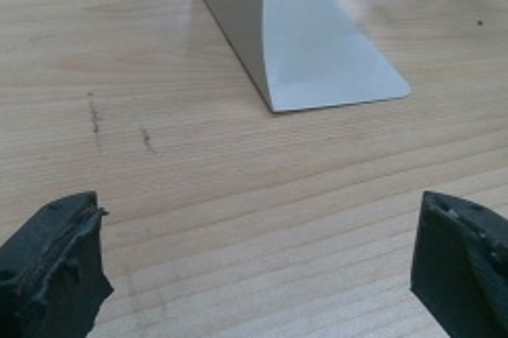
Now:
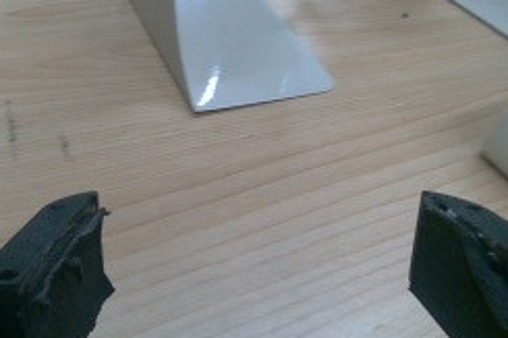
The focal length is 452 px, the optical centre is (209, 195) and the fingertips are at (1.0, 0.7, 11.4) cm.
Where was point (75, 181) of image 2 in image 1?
[159, 174]
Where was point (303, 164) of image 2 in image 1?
[383, 169]
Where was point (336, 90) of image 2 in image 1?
[413, 96]
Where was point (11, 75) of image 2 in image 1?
[92, 68]
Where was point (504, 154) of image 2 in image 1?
out of view
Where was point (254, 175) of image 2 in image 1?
[334, 177]
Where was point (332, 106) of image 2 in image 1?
[410, 112]
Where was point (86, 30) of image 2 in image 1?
[162, 27]
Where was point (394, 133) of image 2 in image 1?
[476, 142]
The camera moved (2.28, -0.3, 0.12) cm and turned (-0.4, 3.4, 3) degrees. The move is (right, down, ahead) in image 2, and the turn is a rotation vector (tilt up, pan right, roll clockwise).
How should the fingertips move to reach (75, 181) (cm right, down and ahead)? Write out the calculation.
In image 1: (159, 174)
Lens distortion: small
With the camera's turn undone = (159, 174) rotated by (0.4, -3.4, -3) degrees = (131, 174)
Parallax in x = 131 − 75 = 56 px
Pixels from centre = 131 − 209 = -78 px
Depth = (focal length × move right − pixels from centre × move ahead) ÷ parallax = (452 × 2.28 − (-78) × 0.12) ÷ 56 = (1030.56 − (-9.36)) ÷ 56 = 1039.92 ÷ 56 = 18.6 cm
Right of the camera = (x − centre x) × depth ÷ focal length = (75 − 209) × 18.6 ÷ 452 = -5.5 cm
Down from the camera = (y − centre y) × depth ÷ focal length = (181 − 195) × 18.6 ÷ 452 = -0.6 cm
Offset = (right, down, depth) − fingertips = (-5.5, -0.6, 18.6) − (1.0, 0.7, 11.4) = (-6.5, -1.3, 7.2) cm
Would the fingertips close on that exact spot? no
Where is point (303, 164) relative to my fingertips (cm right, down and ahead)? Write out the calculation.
In image 1: (383, 169)
Lens distortion: small
With the camera's turn undone = (383, 169) rotated by (0.4, -3.4, -3) degrees = (351, 158)
Parallax in x = 351 − 303 = 48 px
Pixels from centre = 351 − 209 = 142 px
Depth = (focal length × move right − pixels from centre × move ahead) ÷ parallax = (452 × 2.28 − 142 × 0.12) ÷ 48 = (1030.56 − 17.04) ÷ 48 = 1013.52 ÷ 48 = 21.1 cm
Right of the camera = (x − centre x) × depth ÷ focal length = (303 − 209) × 21.1 ÷ 452 = 4.4 cm
Down from the camera = (y − centre y) × depth ÷ focal length = (164 − 195) × 21.1 ÷ 452 = -1.4 cm
Offset = (right, down, depth) − fingertips = (4.4, -1.4, 21.1) − (1.0, 0.7, 11.4) = (3.4, -2.1, 9.7) cm
Would the fingertips close on that exact spot? no
